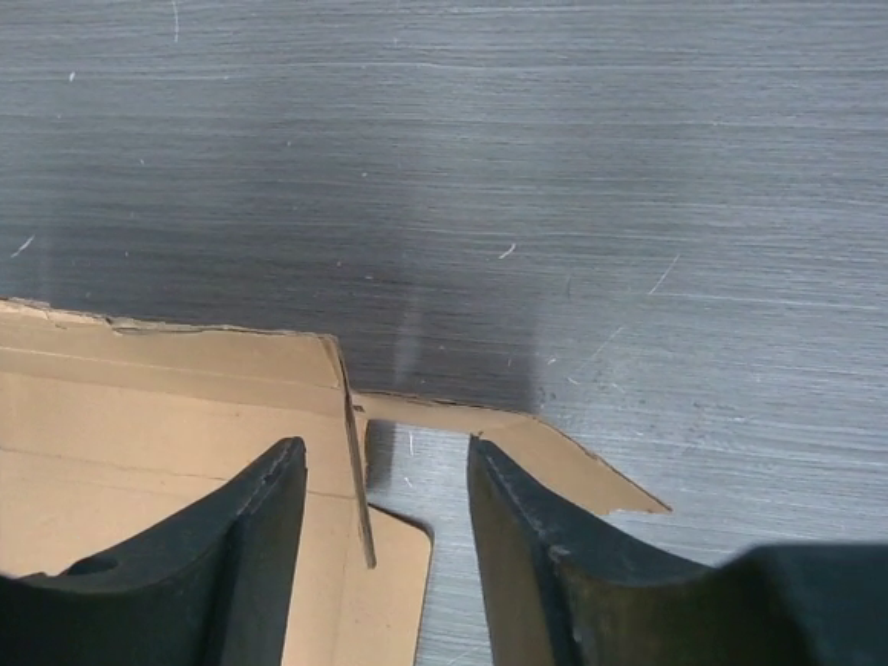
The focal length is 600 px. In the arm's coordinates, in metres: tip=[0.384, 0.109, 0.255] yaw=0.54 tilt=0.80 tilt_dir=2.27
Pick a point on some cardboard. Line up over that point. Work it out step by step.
Cardboard: pixel (86, 424)
Where the gripper would land: (450, 370)
Error right in the image ≈ -0.257 m
Error up in the image ≈ -0.042 m
Image right, in the arm's axes = (cos(yaw), sin(yaw)) = (cos(0.54), sin(0.54)) = (0.858, 0.514)
Image up, in the arm's axes = (-sin(yaw), cos(yaw)) = (-0.514, 0.858)
Move = error right · image right + error up · image up = -0.257 · (0.858, 0.514) + (-0.042) · (-0.514, 0.858) = (-0.199, -0.168) m
Target = tip + move = (0.384, 0.109) + (-0.199, -0.168) = (0.185, -0.059) m
Distance to move = √((-0.199)² + (-0.168)²) = 0.260 m
Already lined up (within 0.02 m)? 0.260 ≥ 0.02, so no
